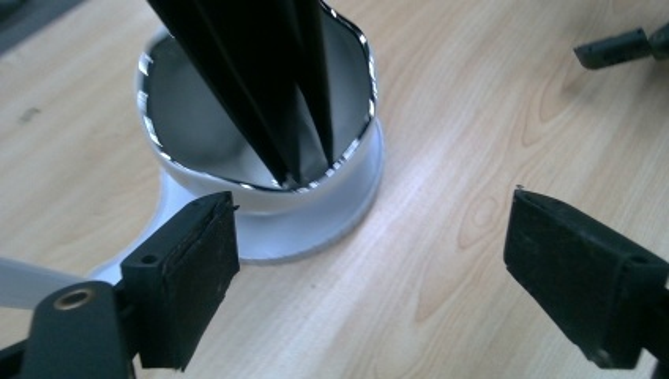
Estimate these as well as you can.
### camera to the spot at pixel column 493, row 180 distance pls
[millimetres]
Estimated at 247mm.

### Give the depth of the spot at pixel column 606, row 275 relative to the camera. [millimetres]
Roughly 67mm from the viewpoint.

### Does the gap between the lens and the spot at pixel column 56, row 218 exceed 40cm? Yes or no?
no

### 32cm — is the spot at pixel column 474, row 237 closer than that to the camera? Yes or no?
yes

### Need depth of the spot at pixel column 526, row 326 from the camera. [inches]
The camera is 8.1in from the spot at pixel column 526, row 326.

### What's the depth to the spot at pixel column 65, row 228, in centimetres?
Close to 25.8cm.

